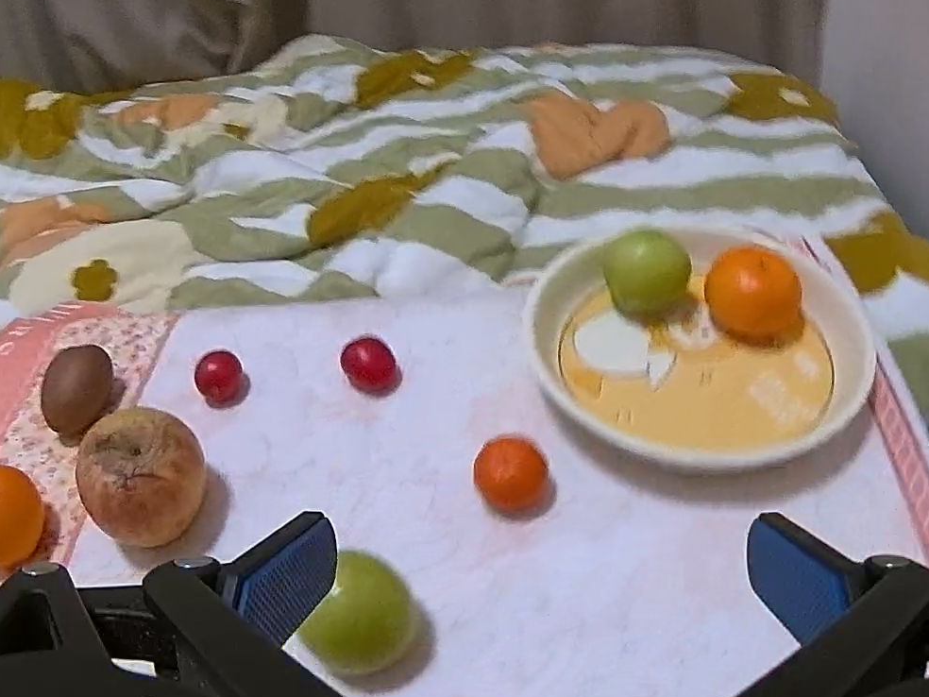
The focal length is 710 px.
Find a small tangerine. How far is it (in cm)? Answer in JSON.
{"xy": [514, 473], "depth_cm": 32.8}
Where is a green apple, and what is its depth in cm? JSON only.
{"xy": [648, 272], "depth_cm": 41.0}
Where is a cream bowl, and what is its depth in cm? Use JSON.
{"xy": [858, 388], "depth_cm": 34.3}
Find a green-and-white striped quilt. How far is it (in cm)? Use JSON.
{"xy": [358, 190], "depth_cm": 88.5}
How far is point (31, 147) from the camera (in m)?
0.945
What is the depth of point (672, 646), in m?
0.285
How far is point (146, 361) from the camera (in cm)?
43.3
